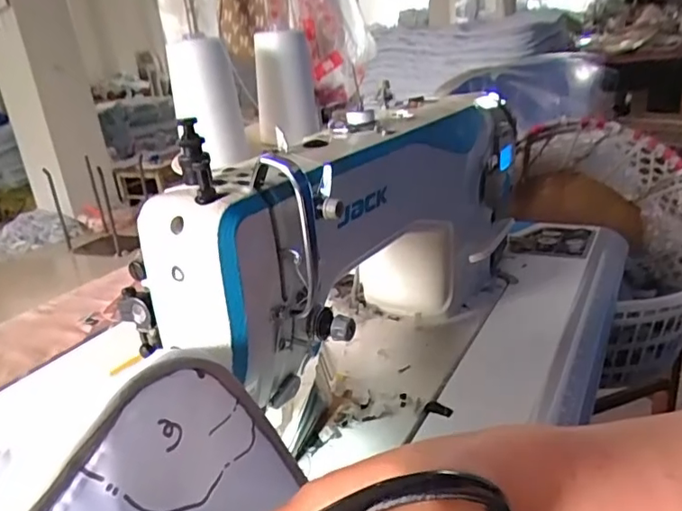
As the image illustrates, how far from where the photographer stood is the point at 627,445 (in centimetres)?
29.1

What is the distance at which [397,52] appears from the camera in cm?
218.7

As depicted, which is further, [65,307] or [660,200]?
[660,200]

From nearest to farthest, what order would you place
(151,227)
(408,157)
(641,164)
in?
(151,227)
(408,157)
(641,164)

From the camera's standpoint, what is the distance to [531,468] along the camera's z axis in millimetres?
253

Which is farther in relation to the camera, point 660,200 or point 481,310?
point 660,200

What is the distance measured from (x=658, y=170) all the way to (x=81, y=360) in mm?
1009

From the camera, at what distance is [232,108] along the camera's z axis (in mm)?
717

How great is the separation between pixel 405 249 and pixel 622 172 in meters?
0.725

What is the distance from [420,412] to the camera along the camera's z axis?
47.6 centimetres

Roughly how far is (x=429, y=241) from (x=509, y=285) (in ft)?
0.548

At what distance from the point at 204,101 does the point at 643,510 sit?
63.6 cm

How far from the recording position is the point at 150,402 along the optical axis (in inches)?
8.63

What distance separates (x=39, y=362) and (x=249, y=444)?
45.1cm

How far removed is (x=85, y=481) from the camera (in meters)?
0.195

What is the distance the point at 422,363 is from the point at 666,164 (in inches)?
28.85

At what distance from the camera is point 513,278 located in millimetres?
700

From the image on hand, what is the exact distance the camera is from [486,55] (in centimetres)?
208.5

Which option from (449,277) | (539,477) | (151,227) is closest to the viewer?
(539,477)

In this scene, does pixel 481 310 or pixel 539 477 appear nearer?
pixel 539 477

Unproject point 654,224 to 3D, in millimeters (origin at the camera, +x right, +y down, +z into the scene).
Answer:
(639, -62, 1137)

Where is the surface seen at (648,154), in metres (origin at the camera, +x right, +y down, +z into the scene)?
(0.558, -0.183, 1.016)

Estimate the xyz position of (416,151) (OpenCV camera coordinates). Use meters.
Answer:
(0.067, -0.092, 0.493)
